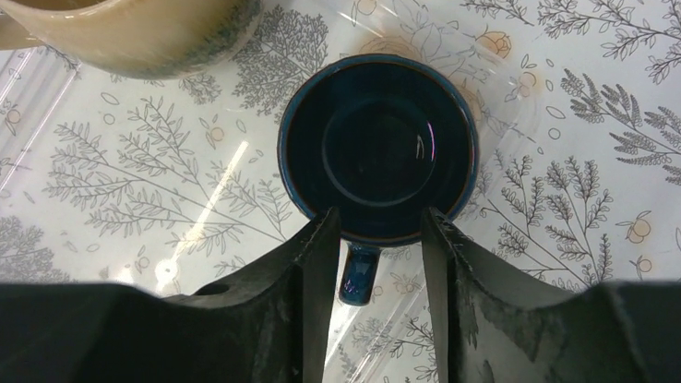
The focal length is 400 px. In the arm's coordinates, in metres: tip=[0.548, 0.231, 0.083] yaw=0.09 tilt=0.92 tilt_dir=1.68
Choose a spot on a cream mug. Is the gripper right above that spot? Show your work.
Cream mug: pixel (146, 6)
Spot straight below the gripper: (383, 207)
Gap right in the picture ≈ -0.078 m
Gap up in the picture ≈ 0.071 m
Picture right, in the arm's axes = (cos(yaw), sin(yaw)) = (cos(0.09), sin(0.09)) = (0.996, 0.090)
Picture up, in the arm's axes = (-sin(yaw), cos(yaw)) = (-0.090, 0.996)
Move = gap right × picture right + gap up × picture up = -0.078 × (0.996, 0.090) + 0.071 × (-0.090, 0.996) = (-0.084, 0.064) m
Target = tip + move = (0.548, 0.231) + (-0.084, 0.064) = (0.464, 0.295) m
Distance to move = √((-0.084)² + 0.064²) = 0.106 m
Lined up (within 0.02 m)? 0.106 ≥ 0.02, so no
